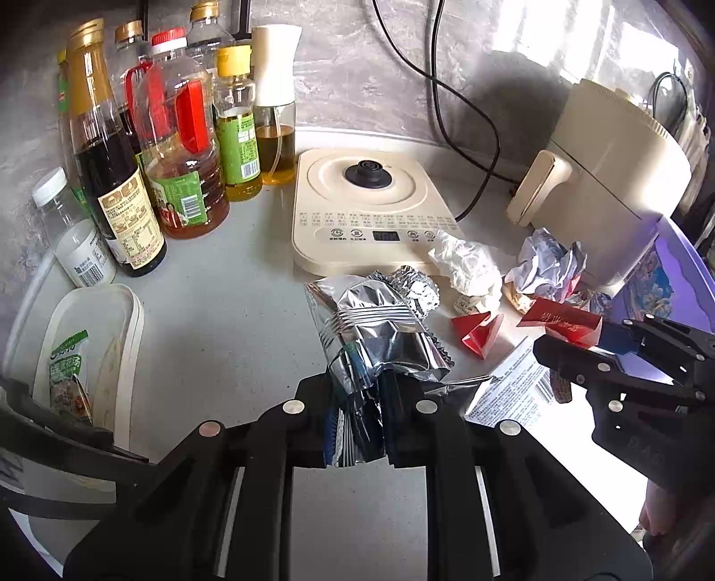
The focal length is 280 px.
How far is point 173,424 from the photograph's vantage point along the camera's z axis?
0.474ft

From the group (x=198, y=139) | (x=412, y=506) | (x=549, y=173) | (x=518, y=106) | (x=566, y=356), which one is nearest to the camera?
(x=566, y=356)

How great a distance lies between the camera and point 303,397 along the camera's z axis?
0.086 meters

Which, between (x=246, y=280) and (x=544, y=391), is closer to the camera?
(x=544, y=391)

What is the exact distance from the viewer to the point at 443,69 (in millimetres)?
278

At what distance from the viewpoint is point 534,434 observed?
0.554ft

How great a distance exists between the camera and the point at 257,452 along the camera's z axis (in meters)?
0.057

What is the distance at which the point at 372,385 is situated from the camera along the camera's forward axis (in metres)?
0.093

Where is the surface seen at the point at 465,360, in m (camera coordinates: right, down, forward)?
(0.089, 0.061, 0.208)

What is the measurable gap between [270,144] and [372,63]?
0.175m

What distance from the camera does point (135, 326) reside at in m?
0.170

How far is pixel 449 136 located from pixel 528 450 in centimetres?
42.7

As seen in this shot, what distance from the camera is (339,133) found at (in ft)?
1.150

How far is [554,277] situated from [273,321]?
0.771 ft

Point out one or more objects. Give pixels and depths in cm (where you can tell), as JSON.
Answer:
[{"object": "carton", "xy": [559, 320], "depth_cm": 14.1}, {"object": "cream induction cooker", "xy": [371, 215], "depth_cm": 26.7}, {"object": "white tub", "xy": [130, 340], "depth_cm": 15.9}, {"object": "crumpled silver snack bag", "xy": [376, 331], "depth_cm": 10.1}, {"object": "cream air fryer", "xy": [617, 179]}]

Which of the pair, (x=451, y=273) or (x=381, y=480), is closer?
(x=381, y=480)

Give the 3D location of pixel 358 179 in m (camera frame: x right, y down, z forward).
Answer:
(0.002, -0.123, 0.299)

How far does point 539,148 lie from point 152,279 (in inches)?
23.47
